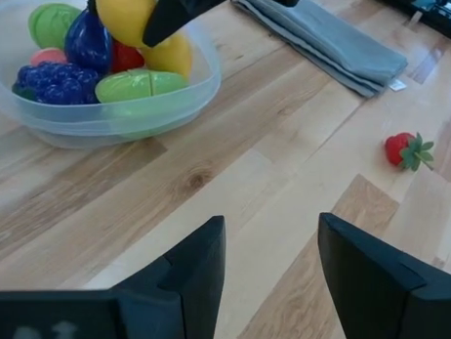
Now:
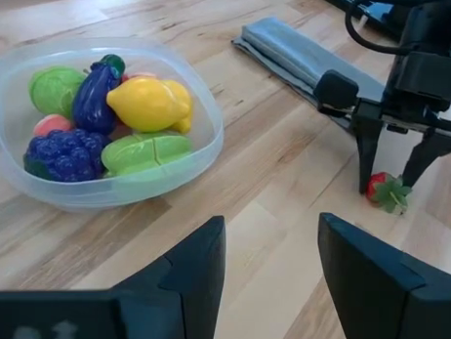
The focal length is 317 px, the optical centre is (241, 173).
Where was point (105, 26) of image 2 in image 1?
out of view
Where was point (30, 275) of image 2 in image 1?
[19, 207]
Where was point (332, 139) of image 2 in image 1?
[333, 96]
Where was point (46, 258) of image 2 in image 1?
[36, 192]
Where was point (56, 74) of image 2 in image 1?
[47, 11]
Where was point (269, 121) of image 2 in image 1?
[269, 76]
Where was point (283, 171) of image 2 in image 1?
[283, 123]
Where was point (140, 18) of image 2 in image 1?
out of view
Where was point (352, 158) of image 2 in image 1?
[354, 114]
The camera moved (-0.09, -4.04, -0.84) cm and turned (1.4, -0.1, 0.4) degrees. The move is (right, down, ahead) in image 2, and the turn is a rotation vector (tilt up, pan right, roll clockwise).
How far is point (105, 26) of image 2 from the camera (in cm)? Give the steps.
Match in image 1: out of view, so can't triangulate
Estimated depth: about 40.1 cm
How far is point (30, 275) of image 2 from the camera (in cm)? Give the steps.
Match in image 1: (19, 207)
Lens distortion: small
With the camera's turn undone = (19, 207) rotated by (-1.4, 0.1, -0.4) degrees = (19, 216)
Shift in y = 216 - 275 = -59 px
Pixels from centre = 216 - 173 = 43 px
Depth = (focal length * move down - pixels from centre * move ahead) / shift = (317 * (-4.04) - 43 * (-0.84)) / (-59) = (-1280.68 - (-36.12)) / (-59) = -1244.56 / (-59) = 21.1 cm
